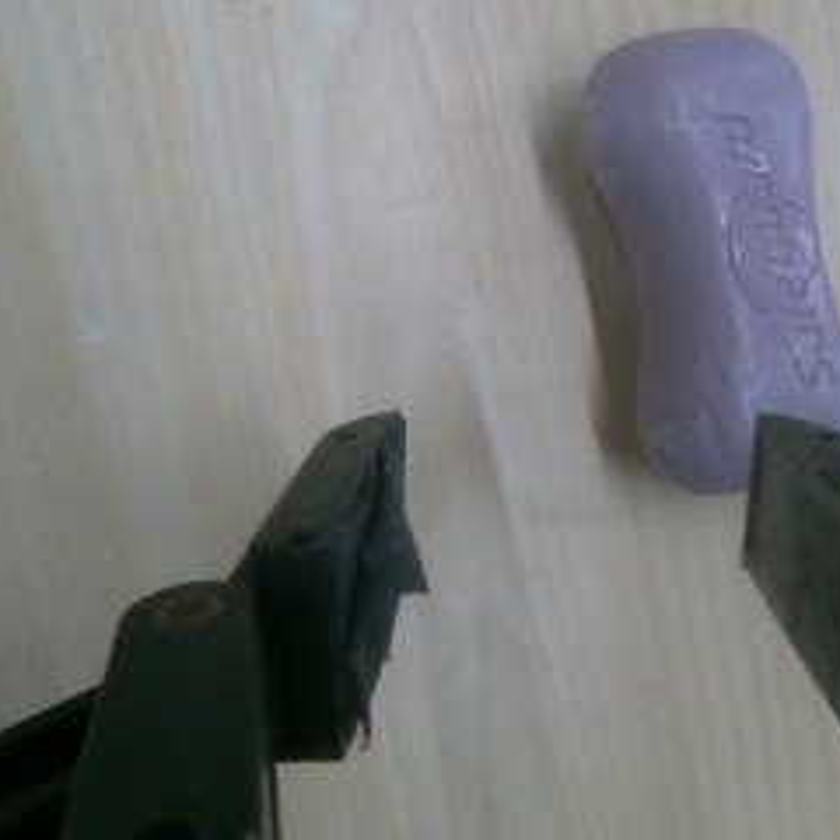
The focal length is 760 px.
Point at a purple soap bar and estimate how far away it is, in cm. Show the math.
Location: (694, 96)
Edge pixels: (636, 274), (818, 241)
Apparent size = √((818 - 636)² + (274 - 241)²) = 185 px
Actual size ≈ 3.4 cm
Depth = focal length · actual size / apparent size = 760 · 3.4 / 185 = 14.0 cm
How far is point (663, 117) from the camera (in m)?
0.140
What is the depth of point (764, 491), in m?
0.099
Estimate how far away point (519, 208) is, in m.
0.163
